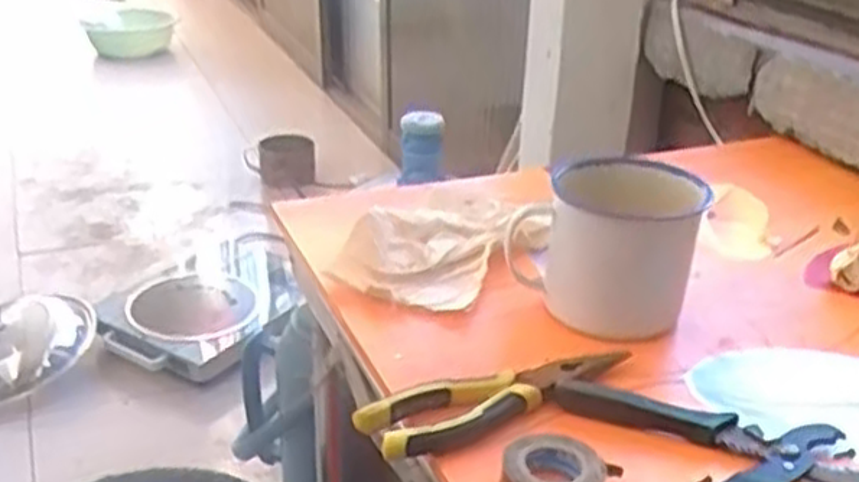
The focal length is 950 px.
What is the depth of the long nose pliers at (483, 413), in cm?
57.7
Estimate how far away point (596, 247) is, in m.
0.63
